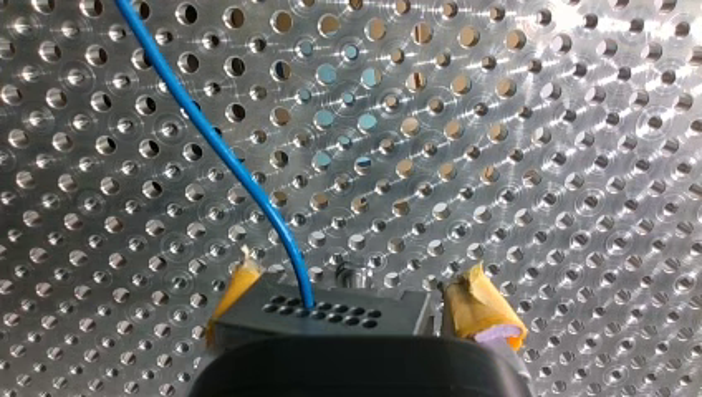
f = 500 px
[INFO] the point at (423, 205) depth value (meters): 0.244
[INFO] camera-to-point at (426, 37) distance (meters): 0.218
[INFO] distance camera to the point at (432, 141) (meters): 0.233
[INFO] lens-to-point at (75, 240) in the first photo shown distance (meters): 0.252
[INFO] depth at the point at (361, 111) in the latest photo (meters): 0.228
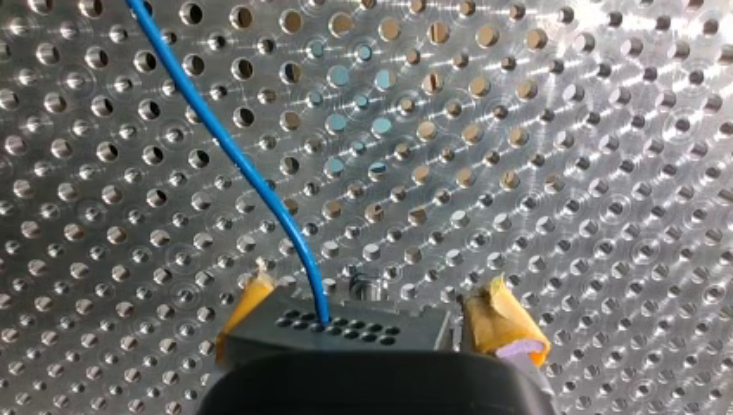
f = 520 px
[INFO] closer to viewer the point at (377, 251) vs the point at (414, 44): point at (414, 44)
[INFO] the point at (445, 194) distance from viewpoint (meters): 0.243
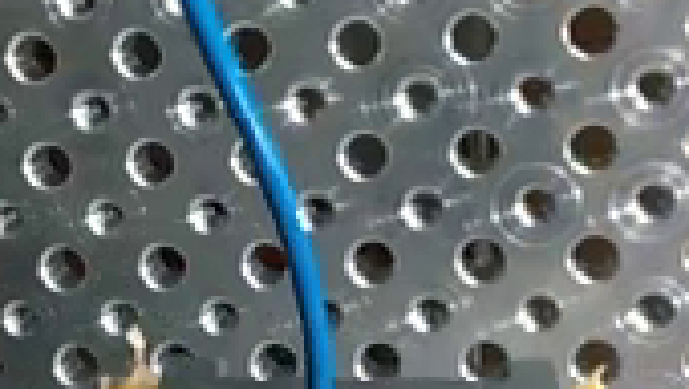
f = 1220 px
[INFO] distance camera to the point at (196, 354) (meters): 0.235
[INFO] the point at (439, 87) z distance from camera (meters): 0.215
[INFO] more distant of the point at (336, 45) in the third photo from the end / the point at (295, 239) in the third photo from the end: point at (295, 239) in the third photo from the end
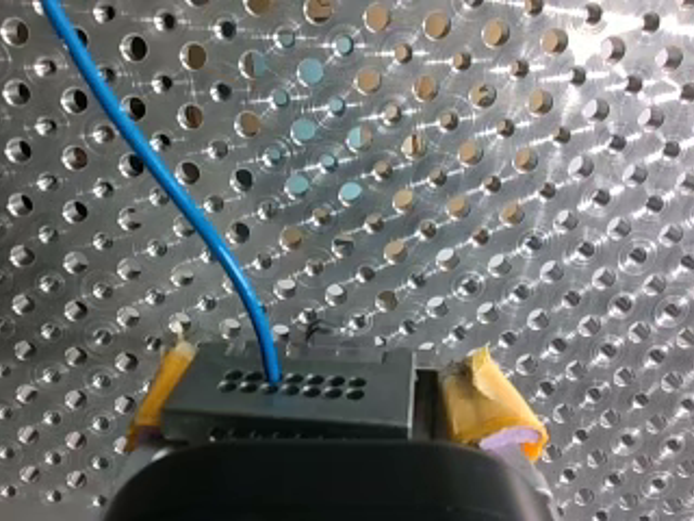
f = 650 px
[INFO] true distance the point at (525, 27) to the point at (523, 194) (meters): 0.057
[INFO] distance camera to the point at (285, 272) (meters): 0.251
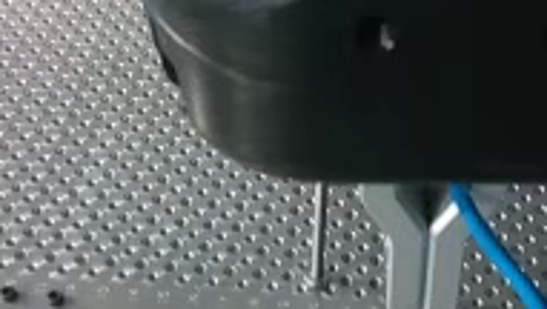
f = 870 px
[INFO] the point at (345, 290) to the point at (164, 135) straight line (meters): 0.199
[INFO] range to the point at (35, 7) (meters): 0.798
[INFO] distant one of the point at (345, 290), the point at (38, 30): point at (38, 30)
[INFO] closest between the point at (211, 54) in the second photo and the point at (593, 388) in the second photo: point at (211, 54) in the second photo
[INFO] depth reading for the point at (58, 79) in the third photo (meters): 0.224
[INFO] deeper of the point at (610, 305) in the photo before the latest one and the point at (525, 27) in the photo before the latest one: point at (610, 305) in the photo before the latest one
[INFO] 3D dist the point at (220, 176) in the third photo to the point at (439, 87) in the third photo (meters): 0.043
